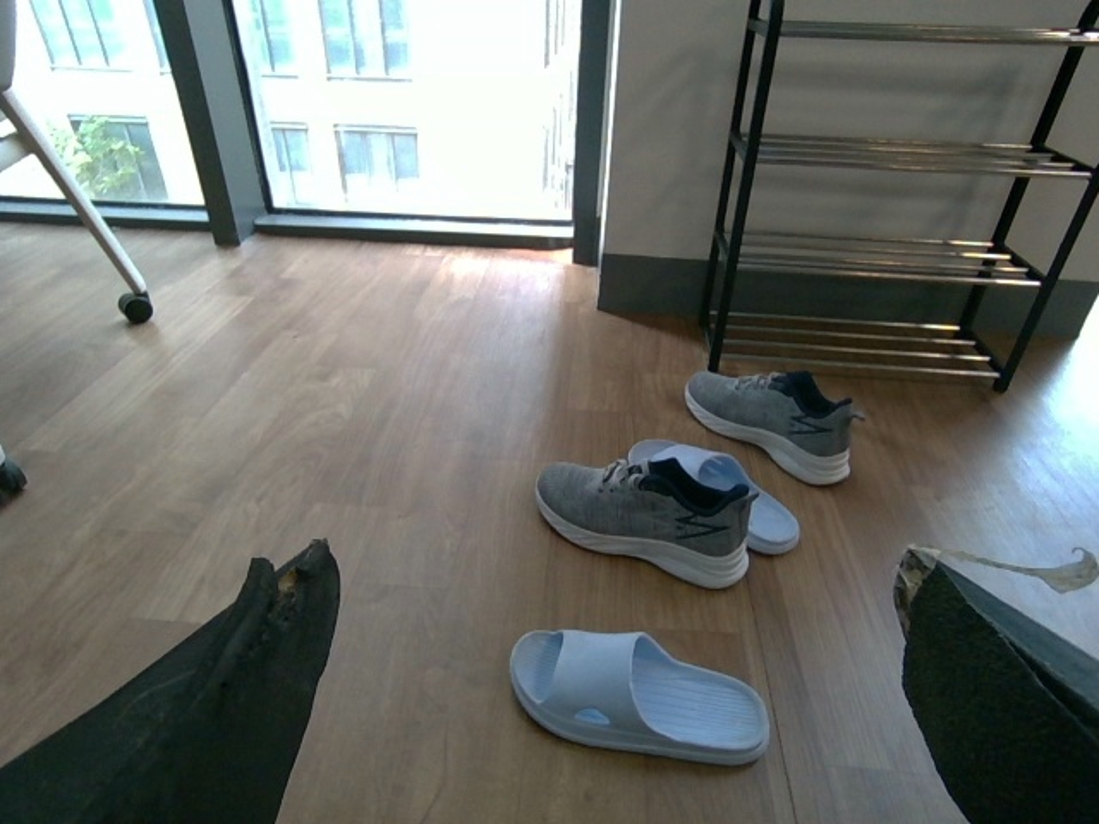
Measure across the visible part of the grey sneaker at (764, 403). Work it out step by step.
True size ≈ 22.5 cm
Edges: (706, 371), (848, 450)
Size in the image = √((848 − 706)² + (450 − 371)²) = 162 px
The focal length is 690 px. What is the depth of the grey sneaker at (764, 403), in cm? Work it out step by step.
Distance = focal length × true size ÷ size in the image = 690 × 22.5 ÷ 162 = 95.8 cm
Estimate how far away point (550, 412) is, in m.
1.032
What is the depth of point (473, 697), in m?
0.632
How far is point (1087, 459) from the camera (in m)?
0.940
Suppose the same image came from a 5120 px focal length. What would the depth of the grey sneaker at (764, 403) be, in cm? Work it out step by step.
Distance = focal length × true size ÷ size in the image = 5120 × 22.5 ÷ 162 = 711.1 cm
